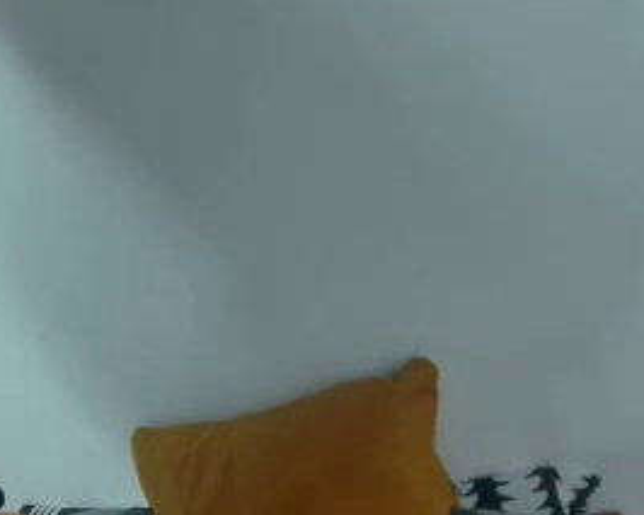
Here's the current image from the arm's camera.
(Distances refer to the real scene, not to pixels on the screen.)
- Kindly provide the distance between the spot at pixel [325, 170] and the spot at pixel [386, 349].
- 149 mm
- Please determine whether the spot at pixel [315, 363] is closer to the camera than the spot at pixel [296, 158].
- nope
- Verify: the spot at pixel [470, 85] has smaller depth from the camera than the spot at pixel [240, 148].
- yep
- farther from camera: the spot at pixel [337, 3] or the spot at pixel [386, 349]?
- the spot at pixel [386, 349]
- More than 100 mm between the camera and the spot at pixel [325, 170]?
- yep
